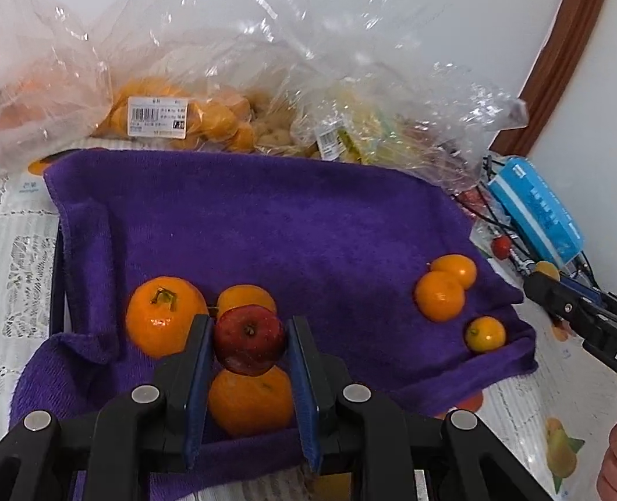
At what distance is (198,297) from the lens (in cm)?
17.3

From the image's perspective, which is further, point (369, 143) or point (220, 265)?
point (369, 143)

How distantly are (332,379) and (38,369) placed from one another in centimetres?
12.0

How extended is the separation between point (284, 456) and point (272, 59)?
287 millimetres

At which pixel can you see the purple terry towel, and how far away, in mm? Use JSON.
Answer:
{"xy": [283, 226], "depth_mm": 278}

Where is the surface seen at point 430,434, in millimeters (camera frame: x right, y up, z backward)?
(30, -43, -73)

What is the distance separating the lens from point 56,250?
15.6cm

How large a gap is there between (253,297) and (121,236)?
10.1cm

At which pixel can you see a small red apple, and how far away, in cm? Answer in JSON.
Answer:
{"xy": [250, 339], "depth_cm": 10.7}

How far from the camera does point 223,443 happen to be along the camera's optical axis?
13.2 cm

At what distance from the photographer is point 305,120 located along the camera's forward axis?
31.0 cm

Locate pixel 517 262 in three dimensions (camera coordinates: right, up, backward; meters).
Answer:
(0.258, -0.016, -0.384)

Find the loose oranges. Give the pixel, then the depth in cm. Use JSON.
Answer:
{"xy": [250, 400], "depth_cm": 15.1}

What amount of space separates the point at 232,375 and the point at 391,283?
16.3 cm

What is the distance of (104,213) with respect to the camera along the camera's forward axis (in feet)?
0.645

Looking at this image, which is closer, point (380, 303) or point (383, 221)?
point (380, 303)

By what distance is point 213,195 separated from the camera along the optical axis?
0.263 meters

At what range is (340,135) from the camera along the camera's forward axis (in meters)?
0.330

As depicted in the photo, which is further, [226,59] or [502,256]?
[502,256]

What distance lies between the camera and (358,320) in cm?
24.5
